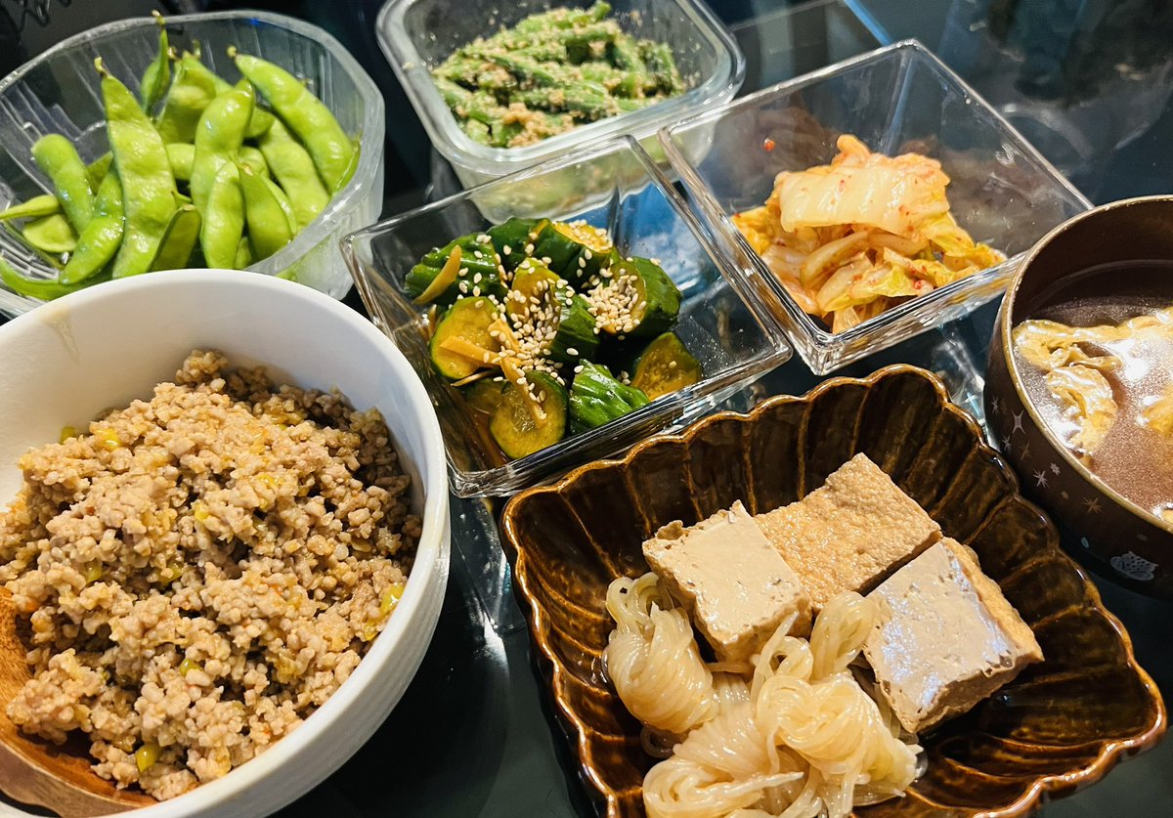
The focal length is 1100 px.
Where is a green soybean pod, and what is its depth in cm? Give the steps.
Pixel: (137, 178)
Opposite edges: (100, 59), (149, 268)
Size in the image = √((149 - 100)² + (268 - 59)²) = 215 px
Actual size ≈ 6.2 cm
Distance from the camera = focal length · actual size / size in the image = 1100 · 6.2 / 215 = 31.7 cm
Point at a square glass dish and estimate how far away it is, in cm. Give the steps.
Pixel: (631, 233)
Opposite edges: (364, 299), (772, 317)
Size in the image = √((772 - 364)² + (317 - 299)²) = 408 px
Actual size ≈ 11.4 cm
Distance from the camera = focal length · actual size / size in the image = 1100 · 11.4 / 408 = 30.7 cm
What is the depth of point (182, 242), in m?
0.299
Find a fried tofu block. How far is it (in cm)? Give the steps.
Pixel: (943, 637)
Opposite edges: (920, 731), (967, 548)
Size in the image = √((967 - 920)² + (731 - 548)²) = 189 px
Actual size ≈ 4.2 cm
Distance from the camera = focal length · actual size / size in the image = 1100 · 4.2 / 189 = 24.4 cm
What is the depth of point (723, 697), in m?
0.244
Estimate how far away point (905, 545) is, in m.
0.256
